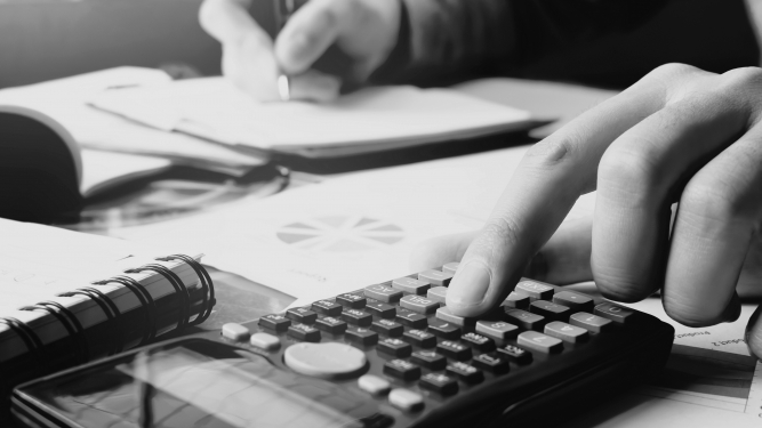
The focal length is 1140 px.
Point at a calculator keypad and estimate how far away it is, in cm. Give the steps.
Location: (446, 334)
Edges: (254, 341), (634, 314)
Span in the image = sqrt((634 - 254)^2 + (341 - 314)^2) = 381 px
True span ≈ 9.3 cm
Distance from the camera = focal length * true span / span in the image = 1140 * 9.3 / 381 = 27.8 cm
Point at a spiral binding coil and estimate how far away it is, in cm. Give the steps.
Location: (205, 284)
Edges: (183, 255), (209, 315)
Span in the image = sqrt((209 - 183)^2 + (315 - 255)^2) = 65 px
True span ≈ 1.8 cm
Distance from the camera = focal length * true span / span in the image = 1140 * 1.8 / 65 = 31.6 cm
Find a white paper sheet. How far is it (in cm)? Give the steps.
Location: (344, 223)
Edges: (114, 233), (591, 199)
Span in the image = sqrt((591 - 114)^2 + (233 - 199)^2) = 478 px
True span ≈ 16.9 cm
Distance from the camera = focal length * true span / span in the image = 1140 * 16.9 / 478 = 40.3 cm
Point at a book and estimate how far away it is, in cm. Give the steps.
Location: (314, 121)
Edges: (91, 101), (534, 124)
Span in the image = sqrt((534 - 91)^2 + (124 - 101)^2) = 444 px
True span ≈ 20.7 cm
Distance from the camera = focal length * true span / span in the image = 1140 * 20.7 / 444 = 53.1 cm
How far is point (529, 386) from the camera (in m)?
0.254
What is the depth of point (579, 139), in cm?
30.3
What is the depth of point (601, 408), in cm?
26.5
